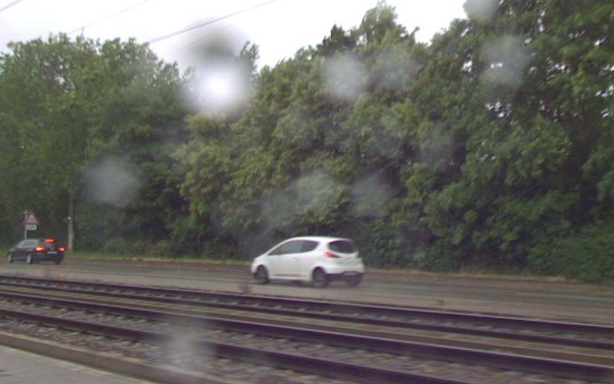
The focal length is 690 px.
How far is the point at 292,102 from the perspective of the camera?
1439 inches

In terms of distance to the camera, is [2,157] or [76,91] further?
[2,157]

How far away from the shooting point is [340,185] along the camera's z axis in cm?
3135

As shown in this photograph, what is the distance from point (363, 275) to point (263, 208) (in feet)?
59.1

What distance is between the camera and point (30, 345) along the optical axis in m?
9.56

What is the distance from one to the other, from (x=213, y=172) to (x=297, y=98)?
6535mm

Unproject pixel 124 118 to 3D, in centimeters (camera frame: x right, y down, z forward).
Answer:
(-1174, -458, 4537)

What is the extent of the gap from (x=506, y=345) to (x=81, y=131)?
144 ft

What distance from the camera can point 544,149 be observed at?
23216 mm

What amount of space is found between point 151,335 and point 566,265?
53.0ft

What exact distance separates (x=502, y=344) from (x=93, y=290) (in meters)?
14.1

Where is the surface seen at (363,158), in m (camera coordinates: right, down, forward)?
(2.51, -1.43, 30.41)

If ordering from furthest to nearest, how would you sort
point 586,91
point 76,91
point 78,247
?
1. point 78,247
2. point 76,91
3. point 586,91

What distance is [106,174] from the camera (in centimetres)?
4415

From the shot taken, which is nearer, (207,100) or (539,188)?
(539,188)

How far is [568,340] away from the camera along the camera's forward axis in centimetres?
948

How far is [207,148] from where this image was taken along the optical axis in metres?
39.8

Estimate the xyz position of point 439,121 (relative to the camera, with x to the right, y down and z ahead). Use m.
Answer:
(5.59, -2.86, 28.74)

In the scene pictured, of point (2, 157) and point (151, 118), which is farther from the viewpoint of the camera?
point (2, 157)

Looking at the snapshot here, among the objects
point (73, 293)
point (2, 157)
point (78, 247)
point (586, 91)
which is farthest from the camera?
point (2, 157)

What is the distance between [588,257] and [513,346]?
599 inches

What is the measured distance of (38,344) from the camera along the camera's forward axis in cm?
949

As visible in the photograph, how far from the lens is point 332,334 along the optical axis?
10.5 meters
